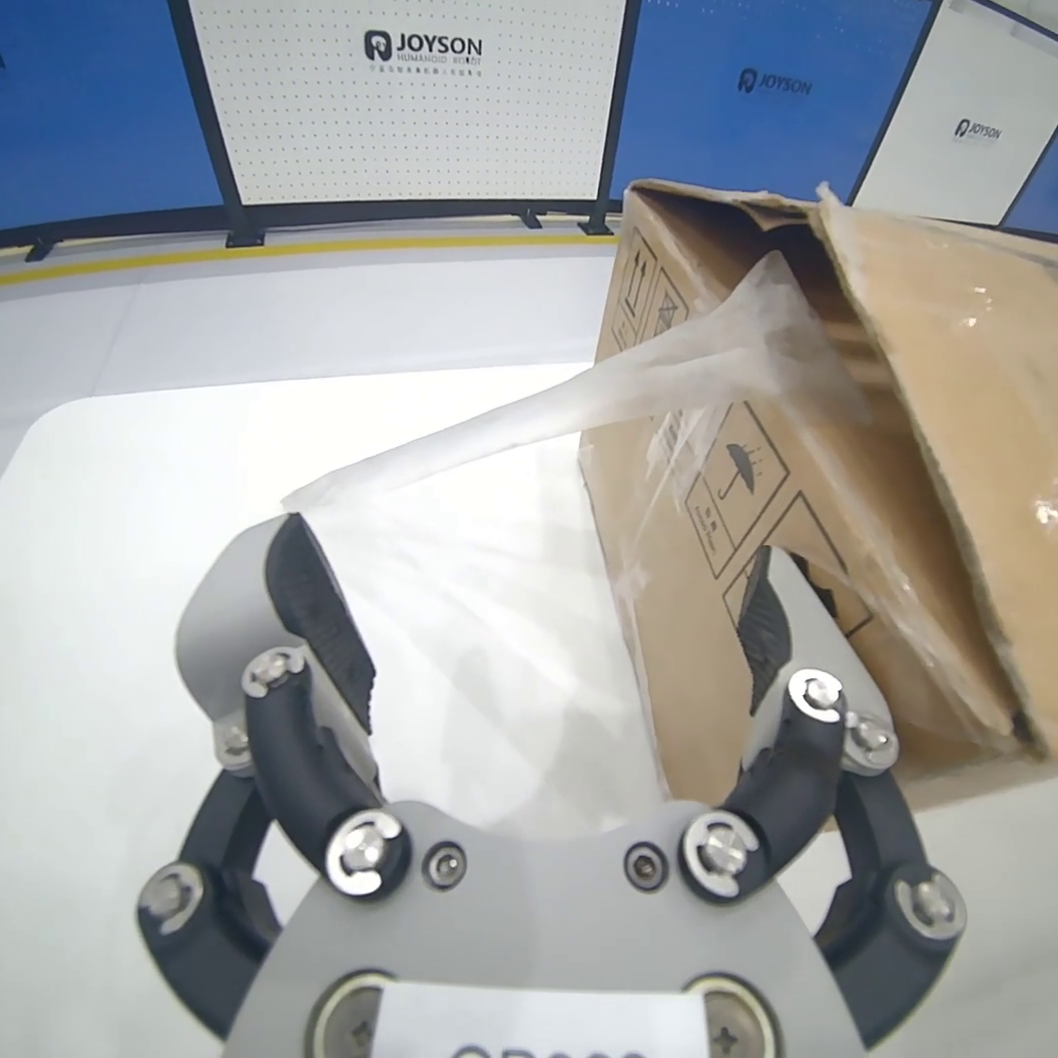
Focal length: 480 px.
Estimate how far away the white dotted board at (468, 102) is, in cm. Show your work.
Physical size ≈ 144.1 cm
Opposite edges: (214, 102), (609, 102)
Size in the image = 609 − 214 = 395 px
Distance = focal length × physical size ÷ size in the image = 480 × 144.1 ÷ 395 = 175.1 cm
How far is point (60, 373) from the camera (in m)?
1.27
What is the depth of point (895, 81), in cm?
204.8
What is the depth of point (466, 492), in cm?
30.5
